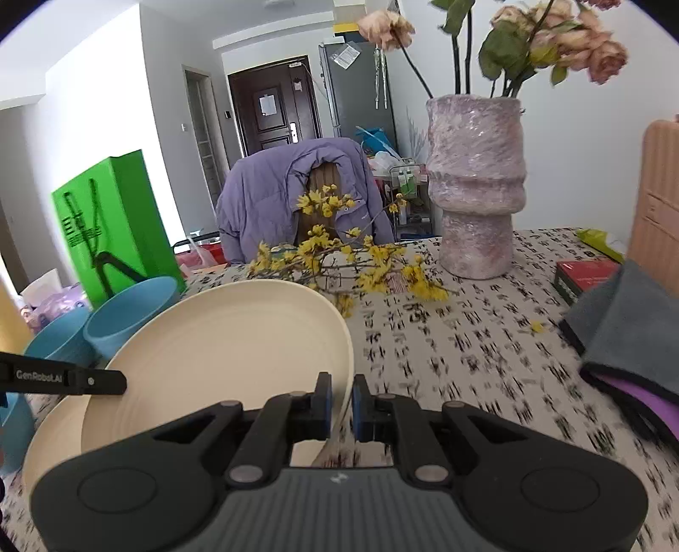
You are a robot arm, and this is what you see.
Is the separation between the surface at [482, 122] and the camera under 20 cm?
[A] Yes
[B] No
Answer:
B
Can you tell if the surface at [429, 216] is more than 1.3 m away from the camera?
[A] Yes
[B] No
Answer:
A
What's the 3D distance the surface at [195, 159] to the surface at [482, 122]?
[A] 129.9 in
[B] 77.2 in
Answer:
A
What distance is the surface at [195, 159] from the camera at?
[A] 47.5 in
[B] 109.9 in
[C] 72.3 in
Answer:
B
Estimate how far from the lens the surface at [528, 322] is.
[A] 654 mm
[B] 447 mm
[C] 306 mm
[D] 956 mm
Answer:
C
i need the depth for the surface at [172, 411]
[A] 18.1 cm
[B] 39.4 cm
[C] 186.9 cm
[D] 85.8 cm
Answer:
A
